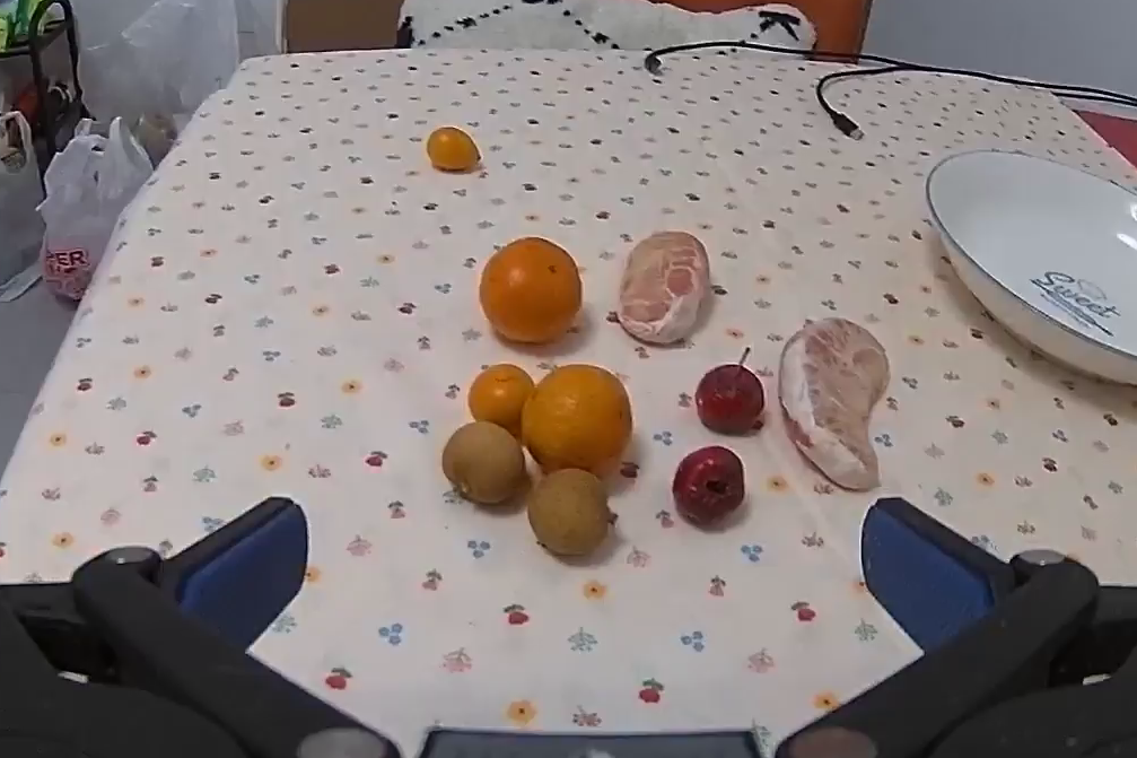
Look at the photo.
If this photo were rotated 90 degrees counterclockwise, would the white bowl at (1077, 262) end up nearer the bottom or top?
top
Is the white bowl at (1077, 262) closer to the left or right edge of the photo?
right
